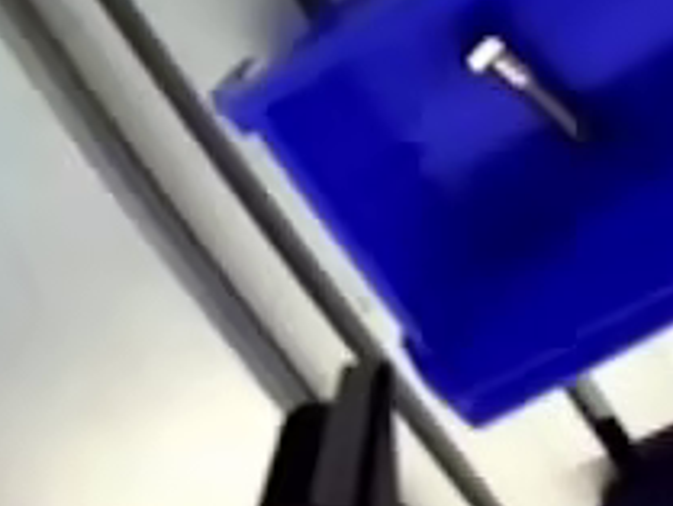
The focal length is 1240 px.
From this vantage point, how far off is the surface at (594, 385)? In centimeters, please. 38.0 centimetres
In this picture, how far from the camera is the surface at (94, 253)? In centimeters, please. 37.4 centimetres
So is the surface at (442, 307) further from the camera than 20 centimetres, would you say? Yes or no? yes
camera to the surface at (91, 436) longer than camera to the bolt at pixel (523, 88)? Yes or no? yes
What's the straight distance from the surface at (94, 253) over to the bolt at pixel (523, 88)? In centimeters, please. 13.9 centimetres
